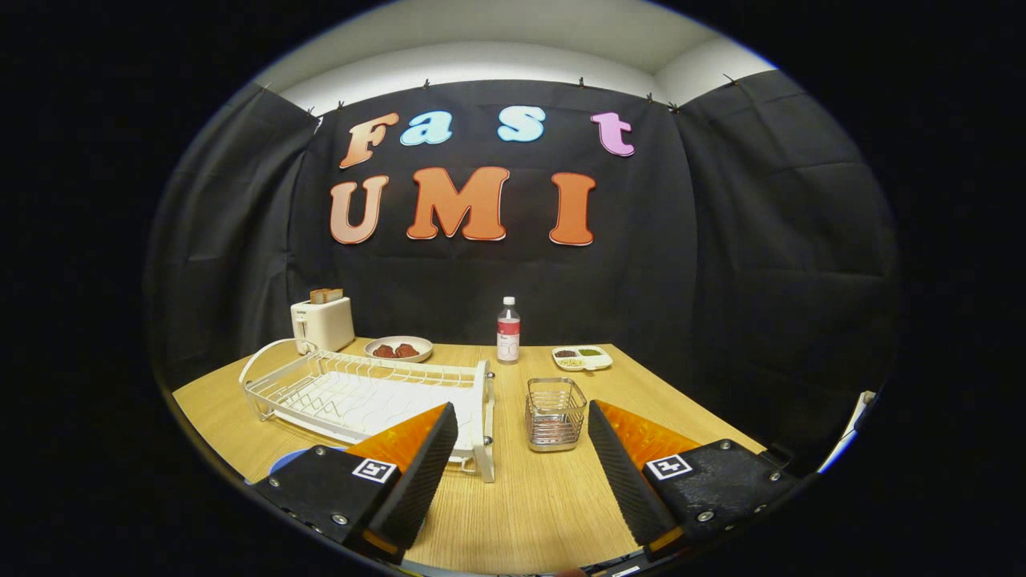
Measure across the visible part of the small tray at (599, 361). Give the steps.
Physical span ≈ 15.7 cm
Edge pixels: (552, 358), (611, 358)
Apparent span = 611 - 552 = 59 px
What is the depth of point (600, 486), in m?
0.21
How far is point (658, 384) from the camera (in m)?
0.49
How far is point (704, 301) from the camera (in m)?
0.79
